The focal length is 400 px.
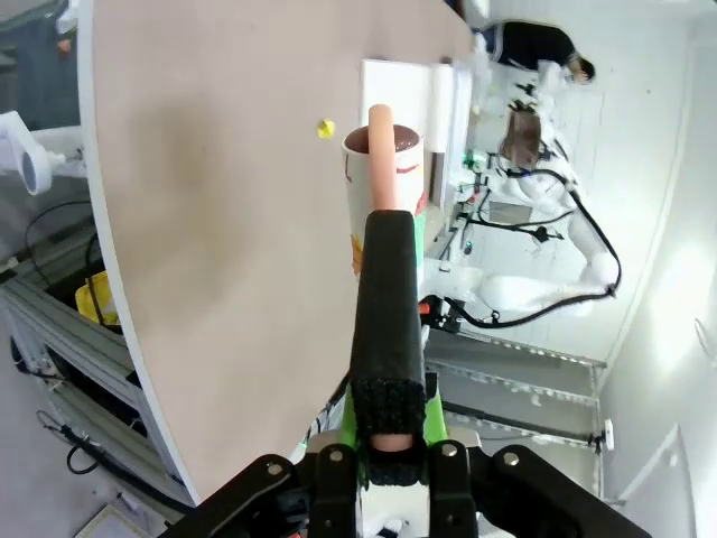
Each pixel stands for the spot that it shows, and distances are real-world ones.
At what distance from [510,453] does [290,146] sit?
0.975 ft

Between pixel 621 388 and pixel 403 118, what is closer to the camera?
pixel 403 118

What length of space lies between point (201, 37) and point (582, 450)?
12.987 ft

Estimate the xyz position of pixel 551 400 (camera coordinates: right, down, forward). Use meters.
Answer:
(1.877, 1.117, 3.712)

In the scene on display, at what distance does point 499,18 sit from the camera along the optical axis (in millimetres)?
3159

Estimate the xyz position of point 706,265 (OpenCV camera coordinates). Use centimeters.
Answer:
(244.7, -18.3, 217.9)

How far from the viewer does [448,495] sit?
85 mm

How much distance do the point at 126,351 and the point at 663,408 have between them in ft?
10.792

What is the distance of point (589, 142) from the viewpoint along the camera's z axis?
328.4 centimetres

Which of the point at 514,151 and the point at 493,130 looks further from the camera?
the point at 493,130

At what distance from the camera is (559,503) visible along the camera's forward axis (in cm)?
8.1

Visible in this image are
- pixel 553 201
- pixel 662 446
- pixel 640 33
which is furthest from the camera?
pixel 640 33

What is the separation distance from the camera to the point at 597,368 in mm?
4078

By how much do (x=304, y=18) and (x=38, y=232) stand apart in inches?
34.84

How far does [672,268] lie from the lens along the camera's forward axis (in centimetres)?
277.8

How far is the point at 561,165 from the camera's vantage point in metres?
1.260

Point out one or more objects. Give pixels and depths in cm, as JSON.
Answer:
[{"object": "table", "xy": [224, 224], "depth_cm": 26.9}, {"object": "roll", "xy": [387, 168], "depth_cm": 15.2}, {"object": "yellow scrap", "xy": [325, 128], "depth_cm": 36.4}]

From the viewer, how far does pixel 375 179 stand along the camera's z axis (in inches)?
6.04
